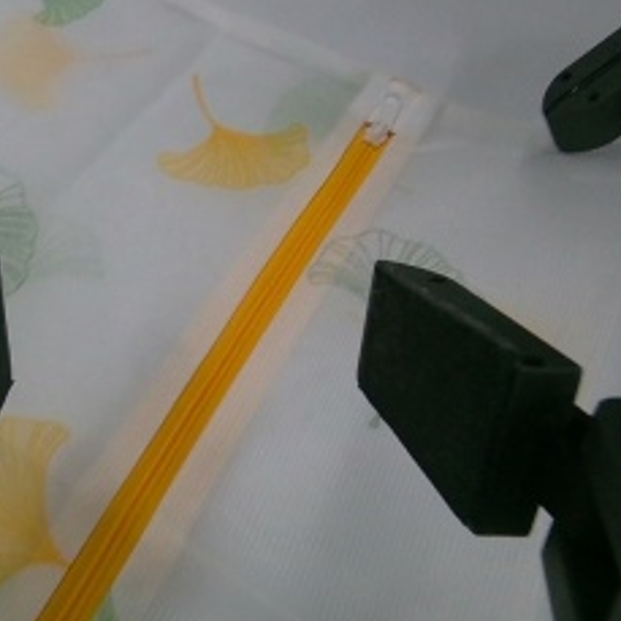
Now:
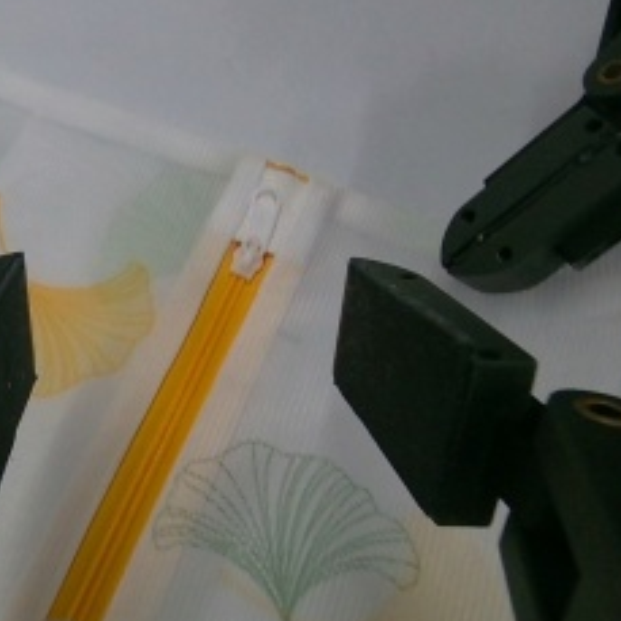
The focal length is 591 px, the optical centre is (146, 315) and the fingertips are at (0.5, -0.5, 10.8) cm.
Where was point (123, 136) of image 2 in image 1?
[286, 52]
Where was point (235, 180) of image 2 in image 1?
[368, 87]
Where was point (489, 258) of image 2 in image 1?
[580, 103]
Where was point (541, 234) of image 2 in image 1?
out of view
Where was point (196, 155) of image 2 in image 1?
[339, 70]
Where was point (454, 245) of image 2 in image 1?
[553, 97]
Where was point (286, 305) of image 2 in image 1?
[402, 167]
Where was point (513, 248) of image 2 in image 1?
[600, 93]
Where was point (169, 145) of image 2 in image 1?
[320, 61]
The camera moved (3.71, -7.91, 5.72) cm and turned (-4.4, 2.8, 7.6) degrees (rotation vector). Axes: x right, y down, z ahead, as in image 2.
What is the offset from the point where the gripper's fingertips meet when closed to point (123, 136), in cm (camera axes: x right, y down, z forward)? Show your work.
Same point in image 1: (286, 52)
Lens distortion: small
Corrected for the turn = (286, 52) rotated by (4.4, -2.8, -7.6) degrees = (221, -17)
Parallax in y = -17 - 136 = -153 px
Pixels from centre = -17 - 315 = -332 px
Depth = (focal length * move down - pixels from centre * move ahead) / parallax = (591 * (-7.91) - (-332) * 5.72) / (-153) = (-4674.81 - (-1899.04)) / (-153) = -2775.77 / (-153) = 18.1 cm
Right of the camera = (x - centre x) * depth / focal length = (123 - 146) * 18.1 / 591 = -0.7 cm
Down from the camera = (y - centre y) * depth / focal length = (136 - 315) * 18.1 / 591 = -5.5 cm
From the fingertips = (right, down, depth) - fingertips = (-0.7, -5.5, 18.1) - (0.5, -0.5, 10.8) = (-1.2, -5.0, 7.3) cm
Would the fingertips close on that exact spot? no
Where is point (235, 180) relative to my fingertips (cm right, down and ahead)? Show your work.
Same point in image 1: (368, 87)
Lens distortion: small
Corrected for the turn = (368, 87) rotated by (4.4, -2.8, -7.6) degrees = (307, 11)
Parallax in y = 11 - 180 = -169 px
Pixels from centre = 11 - 315 = -304 px
Depth = (focal length * move down - pixels from centre * move ahead) / parallax = (591 * (-7.91) - (-304) * 5.72) / (-169) = (-4674.81 - (-1738.88)) / (-169) = -2935.93 / (-169) = 17.4 cm
Right of the camera = (x - centre x) * depth / focal length = (235 - 146) * 17.4 / 591 = 2.6 cm
Down from the camera = (y - centre y) * depth / focal length = (180 - 315) * 17.4 / 591 = -4.0 cm
From the fingertips = (right, down, depth) - fingertips = (2.6, -4.0, 17.4) - (0.5, -0.5, 10.8) = (2.1, -3.5, 6.6) cm
Would the fingertips close on that exact spot? no
